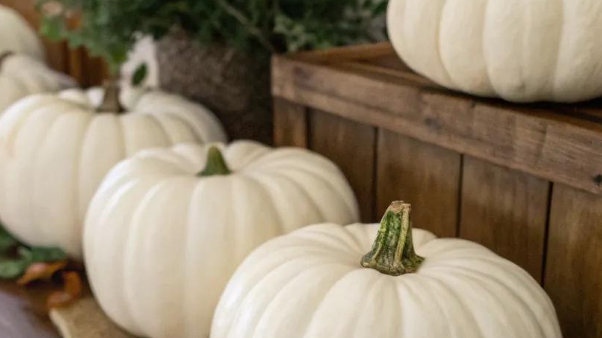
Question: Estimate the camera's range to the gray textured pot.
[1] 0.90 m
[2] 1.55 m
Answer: 2

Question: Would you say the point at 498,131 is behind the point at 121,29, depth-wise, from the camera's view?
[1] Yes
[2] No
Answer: 2

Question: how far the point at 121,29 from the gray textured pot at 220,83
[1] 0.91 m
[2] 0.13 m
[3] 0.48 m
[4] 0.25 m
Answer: 2

